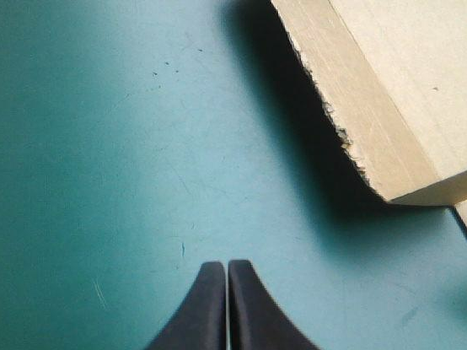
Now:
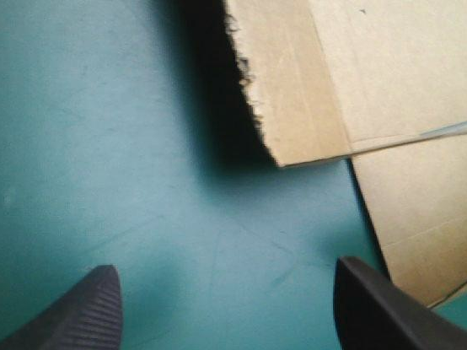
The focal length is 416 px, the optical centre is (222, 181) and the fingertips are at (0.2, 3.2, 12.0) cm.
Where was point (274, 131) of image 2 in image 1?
[376, 178]
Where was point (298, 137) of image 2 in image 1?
[398, 183]
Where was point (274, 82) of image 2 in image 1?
[369, 144]
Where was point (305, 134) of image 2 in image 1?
[404, 181]
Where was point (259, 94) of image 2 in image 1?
[358, 153]
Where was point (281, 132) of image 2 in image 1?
[382, 179]
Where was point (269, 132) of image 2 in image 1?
[372, 179]
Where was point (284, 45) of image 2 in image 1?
[372, 119]
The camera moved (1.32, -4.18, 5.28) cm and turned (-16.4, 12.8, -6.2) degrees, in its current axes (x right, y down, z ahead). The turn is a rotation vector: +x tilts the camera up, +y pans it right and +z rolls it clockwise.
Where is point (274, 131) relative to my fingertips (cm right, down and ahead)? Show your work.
In image 1: (376, 178)
Lens distortion: small
With the camera's turn undone = (376, 178) rotated by (16.4, -12.8, 6.2) degrees = (286, 70)
Disparity in y = 70 - 131 = -61 px
Pixels from centre = 70 - 181 = -111 px
Depth = (focal length * move down - pixels from centre * move ahead) / disparity = (416 * (-4.18) - (-111) * 5.28) / (-61) = (-1738.88 - (-586.08)) / (-61) = -1152.8 / (-61) = 18.9 cm
Right of the camera = (x - centre x) * depth / focal length = (274 - 222) * 18.9 / 416 = 2.4 cm
Down from the camera = (y - centre y) * depth / focal length = (131 - 181) * 18.9 / 416 = -2.3 cm
Offset = (right, down, depth) - fingertips = (2.4, -2.3, 18.9) - (0.2, 3.2, 12.0) = (2.2, -5.5, 6.9) cm
Is that point where the fingertips would close? no
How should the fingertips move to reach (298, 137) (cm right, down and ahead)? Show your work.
In image 1: (398, 183)
Lens distortion: small
With the camera's turn undone = (398, 183) rotated by (16.4, -12.8, 6.2) degrees = (305, 78)
Disparity in y = 78 - 137 = -59 px
Pixels from centre = 78 - 181 = -103 px
Depth = (focal length * move down - pixels from centre * move ahead) / disparity = (416 * (-4.18) - (-103) * 5.28) / (-59) = (-1738.88 - (-543.84)) / (-59) = -1195.04 / (-59) = 20.3 cm
Right of the camera = (x - centre x) * depth / focal length = (298 - 222) * 20.3 / 416 = 3.7 cm
Down from the camera = (y - centre y) * depth / focal length = (137 - 181) * 20.3 / 416 = -2.1 cm
Offset = (right, down, depth) - fingertips = (3.7, -2.1, 20.3) - (0.2, 3.2, 12.0) = (3.5, -5.3, 8.3) cm
Is that point where the fingertips would close? no
